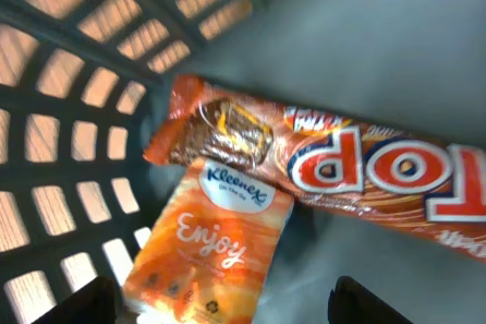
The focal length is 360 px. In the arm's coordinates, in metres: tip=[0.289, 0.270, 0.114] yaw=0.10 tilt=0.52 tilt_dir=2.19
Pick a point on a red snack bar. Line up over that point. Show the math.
Red snack bar: at (448, 192)
Going straight down, the gripper lands at: (253, 252)
Gap right in the picture ~ 0.077 m
Gap up in the picture ~ 0.025 m
Picture right, in the arm's axes = (cos(yaw), sin(yaw)) = (cos(0.10), sin(0.10)) = (0.995, 0.100)
Picture up, in the arm's axes = (-sin(yaw), cos(yaw)) = (-0.100, 0.995)
Move = gap right * picture right + gap up * picture up = 0.077 * (0.995, 0.100) + 0.025 * (-0.100, 0.995) = (0.074, 0.033) m
Target = tip + move = (0.289, 0.270) + (0.074, 0.033) = (0.363, 0.303) m
Distance to move = sqrt(0.074**2 + 0.033**2) = 0.081 m
Already lined up (within 0.02 m)? 0.081 >= 0.02, so no
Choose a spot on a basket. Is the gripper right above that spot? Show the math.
Basket: at (26, 64)
Going straight down, the gripper lands at: (253, 252)
Gap right in the picture ~ -0.078 m
Gap up in the picture ~ 0.071 m
Picture right, in the arm's axes = (cos(yaw), sin(yaw)) = (cos(0.10), sin(0.10)) = (0.995, 0.100)
Picture up, in the arm's axes = (-sin(yaw), cos(yaw)) = (-0.100, 0.995)
Move = gap right * picture right + gap up * picture up = -0.078 * (0.995, 0.100) + 0.071 * (-0.100, 0.995) = (-0.085, 0.063) m
Target = tip + move = (0.289, 0.270) + (-0.085, 0.063) = (0.204, 0.333) m
Distance to move = sqrt((-0.085)**2 + 0.063**2) = 0.106 m
Lined up (within 0.02 m)? 0.106 >= 0.02, so no
